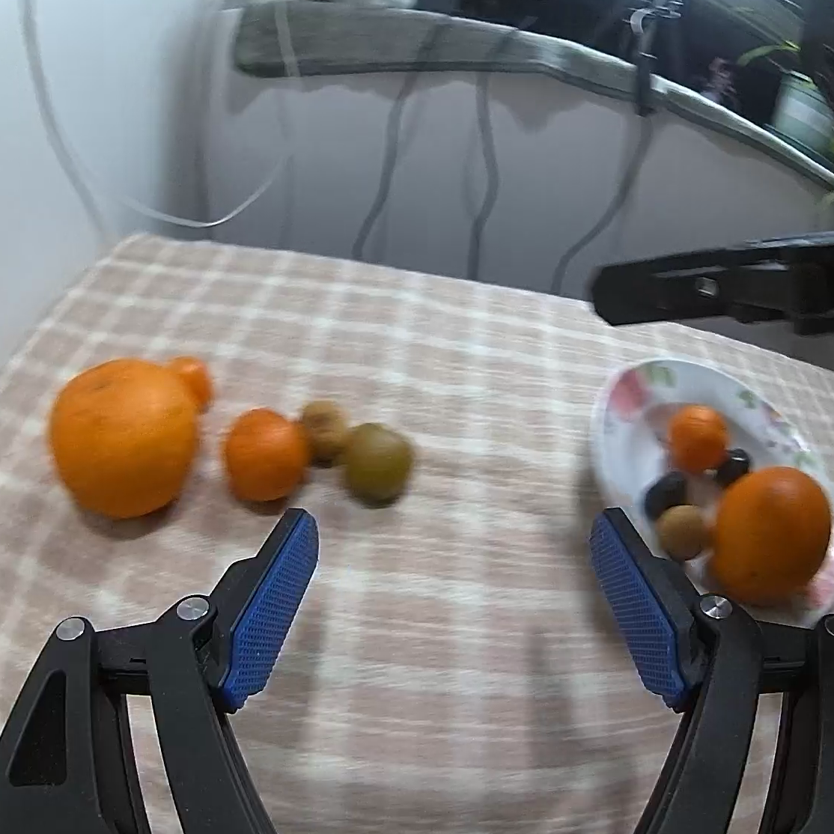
Measured across, the green-brown fruit near (378, 458) comes to 1 in.
